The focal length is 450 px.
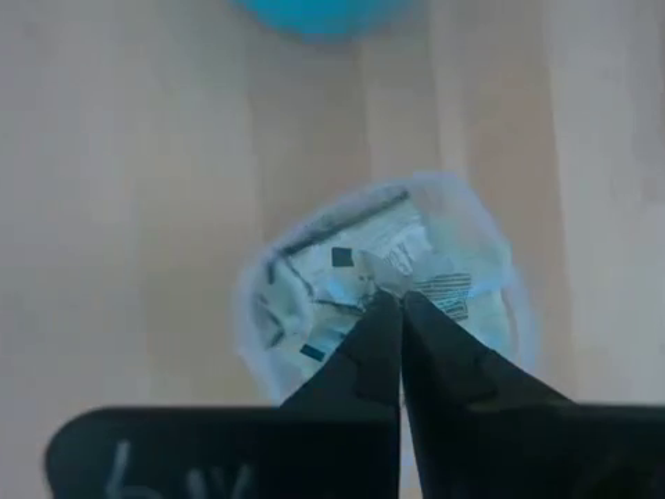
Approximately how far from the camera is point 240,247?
0.180m

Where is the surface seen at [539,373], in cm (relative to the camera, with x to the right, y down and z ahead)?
(9.8, 5.9, 20.9)

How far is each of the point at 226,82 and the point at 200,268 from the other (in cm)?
7.4

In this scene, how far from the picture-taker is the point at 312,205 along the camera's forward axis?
18.6cm

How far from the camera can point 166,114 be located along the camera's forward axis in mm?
174

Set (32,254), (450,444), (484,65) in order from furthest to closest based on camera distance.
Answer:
(484,65) → (32,254) → (450,444)

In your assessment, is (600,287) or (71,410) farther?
(600,287)

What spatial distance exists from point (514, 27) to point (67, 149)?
198 mm

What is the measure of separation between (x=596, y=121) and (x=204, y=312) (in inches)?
7.99

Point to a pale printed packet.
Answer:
(437,286)

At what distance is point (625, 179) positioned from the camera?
21.9 centimetres

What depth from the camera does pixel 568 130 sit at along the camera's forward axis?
212mm

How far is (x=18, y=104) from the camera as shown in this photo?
163 mm

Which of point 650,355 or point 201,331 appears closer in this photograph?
point 201,331

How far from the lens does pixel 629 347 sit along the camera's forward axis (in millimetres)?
220

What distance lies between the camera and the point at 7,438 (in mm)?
162

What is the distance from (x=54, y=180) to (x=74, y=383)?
0.075 meters

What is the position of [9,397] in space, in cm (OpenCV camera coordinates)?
(-11.6, 5.3, 16.2)
